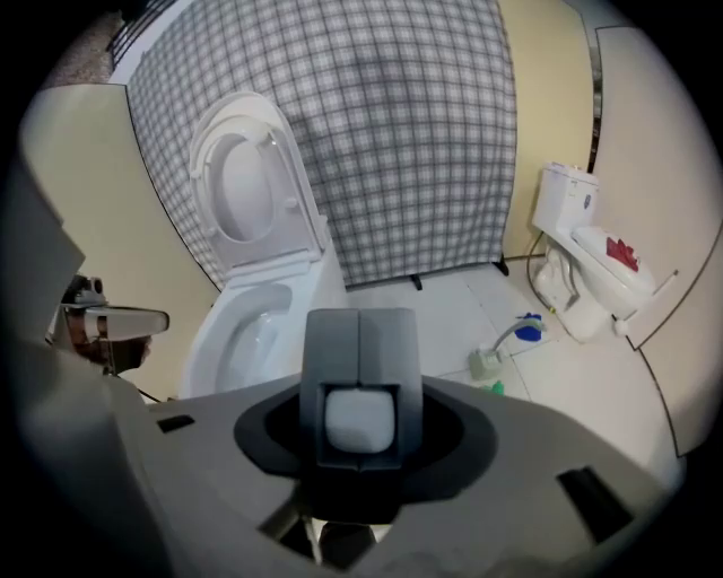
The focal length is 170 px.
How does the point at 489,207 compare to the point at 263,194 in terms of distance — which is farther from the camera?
the point at 489,207

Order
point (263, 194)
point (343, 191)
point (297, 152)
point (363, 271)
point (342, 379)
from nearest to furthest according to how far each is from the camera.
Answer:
point (342, 379) → point (297, 152) → point (263, 194) → point (343, 191) → point (363, 271)

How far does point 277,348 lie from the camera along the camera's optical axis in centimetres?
29.4

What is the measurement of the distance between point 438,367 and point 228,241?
867mm

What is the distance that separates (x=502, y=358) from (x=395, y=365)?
0.67 m

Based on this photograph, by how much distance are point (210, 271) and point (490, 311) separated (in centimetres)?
172.6

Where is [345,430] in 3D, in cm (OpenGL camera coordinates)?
(-0.8, -6.6, -6.4)

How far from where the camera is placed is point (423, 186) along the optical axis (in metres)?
0.62

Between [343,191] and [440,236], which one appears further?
[440,236]

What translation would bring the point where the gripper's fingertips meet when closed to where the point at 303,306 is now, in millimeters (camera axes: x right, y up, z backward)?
(-128, 9, -262)

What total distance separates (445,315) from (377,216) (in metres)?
0.56

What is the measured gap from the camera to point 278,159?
0.34 m

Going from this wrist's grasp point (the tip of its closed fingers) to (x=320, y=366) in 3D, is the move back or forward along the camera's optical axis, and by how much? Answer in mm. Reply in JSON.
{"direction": "back", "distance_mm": 41}

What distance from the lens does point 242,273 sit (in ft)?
1.61

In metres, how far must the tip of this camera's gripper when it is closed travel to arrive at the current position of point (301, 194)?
0.43

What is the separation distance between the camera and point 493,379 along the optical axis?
1.646 ft

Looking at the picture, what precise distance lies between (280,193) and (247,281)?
0.28m

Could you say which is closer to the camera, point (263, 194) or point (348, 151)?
point (263, 194)

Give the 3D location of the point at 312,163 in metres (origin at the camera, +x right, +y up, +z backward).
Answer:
(-0.191, 0.464, -0.540)

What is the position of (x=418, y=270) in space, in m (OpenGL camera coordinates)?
(0.305, 0.092, -0.915)

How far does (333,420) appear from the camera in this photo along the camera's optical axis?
0.212 ft

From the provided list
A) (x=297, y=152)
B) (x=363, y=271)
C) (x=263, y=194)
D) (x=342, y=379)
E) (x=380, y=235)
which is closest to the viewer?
(x=342, y=379)

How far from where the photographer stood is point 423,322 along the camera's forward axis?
0.76m

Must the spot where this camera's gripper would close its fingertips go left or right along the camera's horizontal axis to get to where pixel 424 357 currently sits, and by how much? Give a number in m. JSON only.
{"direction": "right", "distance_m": 0.253}

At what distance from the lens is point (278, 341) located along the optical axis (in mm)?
306

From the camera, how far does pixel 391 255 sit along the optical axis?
843mm

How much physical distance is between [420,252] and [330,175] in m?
0.55
